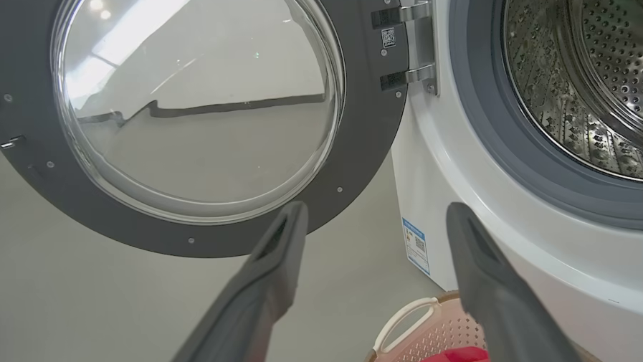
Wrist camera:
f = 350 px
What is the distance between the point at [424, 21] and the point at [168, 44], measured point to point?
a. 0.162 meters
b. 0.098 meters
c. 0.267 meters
c
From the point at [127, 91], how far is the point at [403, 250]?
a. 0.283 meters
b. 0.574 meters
b
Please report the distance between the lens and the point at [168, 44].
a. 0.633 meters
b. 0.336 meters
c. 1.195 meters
b
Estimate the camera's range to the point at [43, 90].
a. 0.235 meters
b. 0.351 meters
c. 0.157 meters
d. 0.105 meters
b
